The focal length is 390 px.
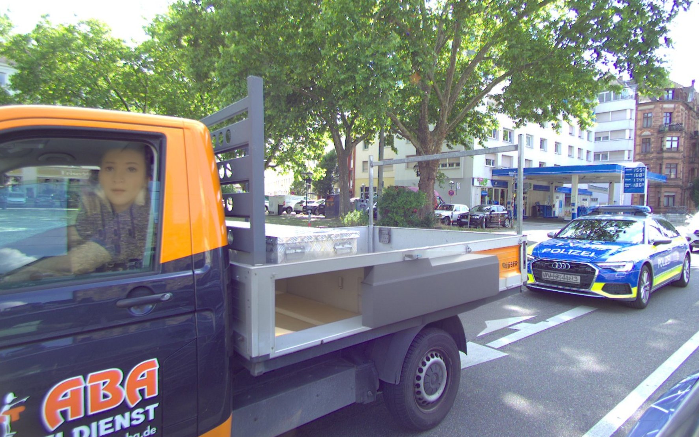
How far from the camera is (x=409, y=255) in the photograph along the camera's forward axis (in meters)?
4.45

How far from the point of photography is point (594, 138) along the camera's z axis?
56.9 m

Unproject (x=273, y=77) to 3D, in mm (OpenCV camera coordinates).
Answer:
(-320, -566, 1629)

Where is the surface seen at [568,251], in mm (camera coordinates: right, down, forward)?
(3668, 536, 6608)

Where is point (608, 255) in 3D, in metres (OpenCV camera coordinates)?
(4.02, 0.55, 6.10)

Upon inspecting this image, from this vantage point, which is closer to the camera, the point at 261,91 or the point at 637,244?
the point at 261,91

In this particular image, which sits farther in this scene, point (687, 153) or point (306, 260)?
point (687, 153)

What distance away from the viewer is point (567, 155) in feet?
169

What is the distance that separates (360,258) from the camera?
4.71m

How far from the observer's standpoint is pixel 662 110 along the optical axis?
52.8 meters

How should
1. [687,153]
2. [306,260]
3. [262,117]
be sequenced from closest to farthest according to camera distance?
[262,117] → [306,260] → [687,153]

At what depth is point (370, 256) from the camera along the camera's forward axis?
4.88 metres

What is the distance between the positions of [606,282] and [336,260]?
170 inches

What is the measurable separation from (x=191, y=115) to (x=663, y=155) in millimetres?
66983

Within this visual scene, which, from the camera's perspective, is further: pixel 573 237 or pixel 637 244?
pixel 573 237

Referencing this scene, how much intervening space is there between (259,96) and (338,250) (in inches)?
116

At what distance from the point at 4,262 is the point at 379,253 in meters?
3.65

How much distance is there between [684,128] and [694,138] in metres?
7.58

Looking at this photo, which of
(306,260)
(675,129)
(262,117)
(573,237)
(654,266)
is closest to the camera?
(262,117)

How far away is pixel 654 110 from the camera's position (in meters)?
53.5

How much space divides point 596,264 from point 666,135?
61.6 metres

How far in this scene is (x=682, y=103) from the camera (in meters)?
52.5

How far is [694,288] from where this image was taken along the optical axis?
7791 millimetres
